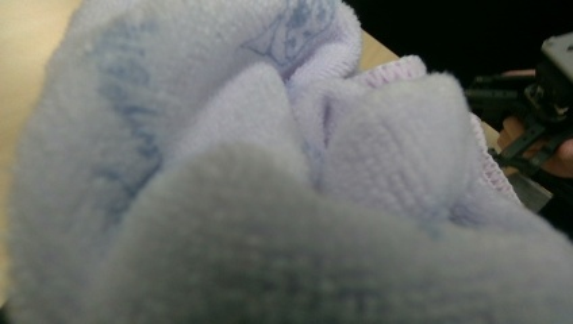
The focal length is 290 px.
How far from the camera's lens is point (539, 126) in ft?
0.82

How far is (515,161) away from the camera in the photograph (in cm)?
28.3

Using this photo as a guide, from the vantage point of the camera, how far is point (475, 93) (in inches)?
12.68

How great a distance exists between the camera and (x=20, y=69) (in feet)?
0.89

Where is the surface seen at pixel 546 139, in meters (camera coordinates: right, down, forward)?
(0.234, -0.020, 0.262)

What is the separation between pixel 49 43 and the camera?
11.56 inches

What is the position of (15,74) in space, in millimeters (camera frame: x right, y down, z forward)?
(-249, -80, 267)

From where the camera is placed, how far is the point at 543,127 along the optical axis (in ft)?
0.82

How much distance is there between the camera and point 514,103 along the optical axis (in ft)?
0.92

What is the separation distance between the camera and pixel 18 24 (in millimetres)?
293

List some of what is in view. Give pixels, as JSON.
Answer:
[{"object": "towel", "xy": [270, 176]}]
